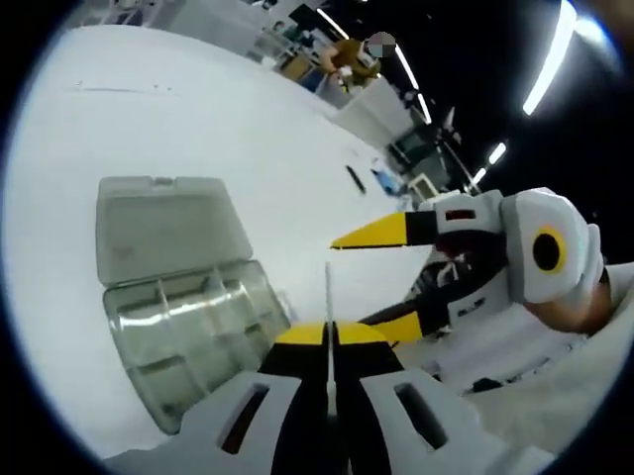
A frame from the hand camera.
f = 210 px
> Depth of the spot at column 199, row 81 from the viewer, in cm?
35.8 cm
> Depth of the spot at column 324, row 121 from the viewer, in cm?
88.9 cm
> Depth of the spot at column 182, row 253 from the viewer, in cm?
17.7 cm
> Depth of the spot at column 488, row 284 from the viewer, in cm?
11.4 cm
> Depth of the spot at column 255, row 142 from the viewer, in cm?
39.7 cm
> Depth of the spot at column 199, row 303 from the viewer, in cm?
17.8 cm
